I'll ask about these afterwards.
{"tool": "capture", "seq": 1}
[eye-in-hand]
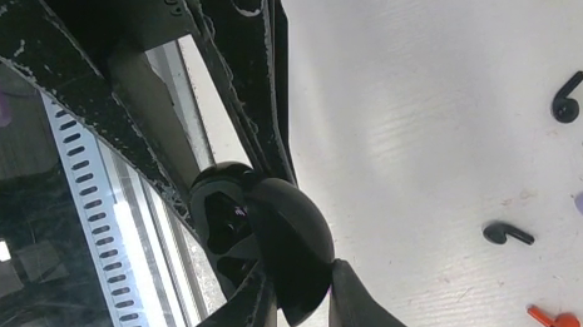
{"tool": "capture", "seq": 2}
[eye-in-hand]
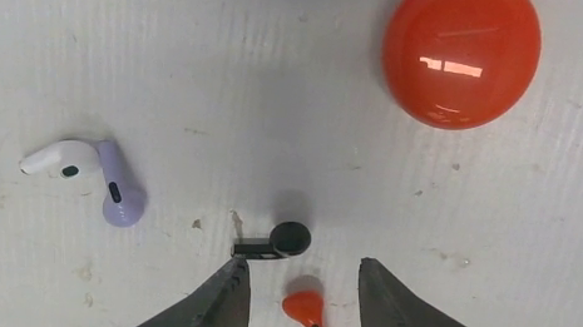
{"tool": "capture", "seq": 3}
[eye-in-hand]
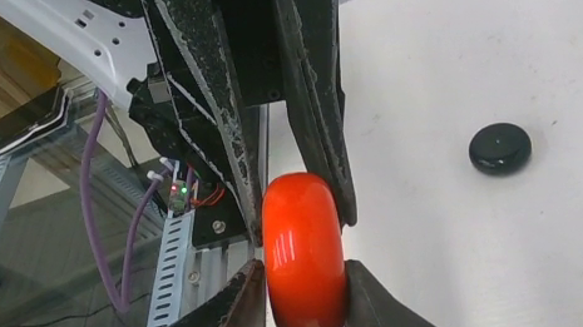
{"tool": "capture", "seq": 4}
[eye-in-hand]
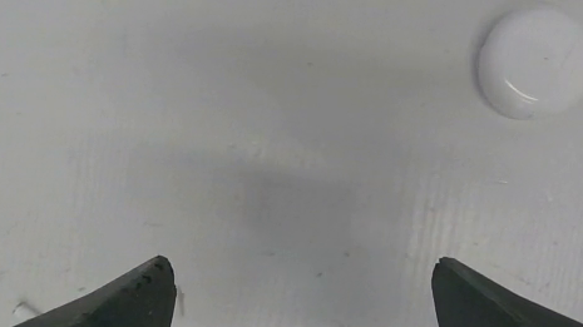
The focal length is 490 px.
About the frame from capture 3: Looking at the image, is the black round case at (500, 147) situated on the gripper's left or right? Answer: Right for the black round case at (500, 147).
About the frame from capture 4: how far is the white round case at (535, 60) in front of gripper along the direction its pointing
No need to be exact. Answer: 10 cm ahead.
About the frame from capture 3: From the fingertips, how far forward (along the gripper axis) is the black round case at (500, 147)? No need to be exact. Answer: 21 cm along the approach axis.
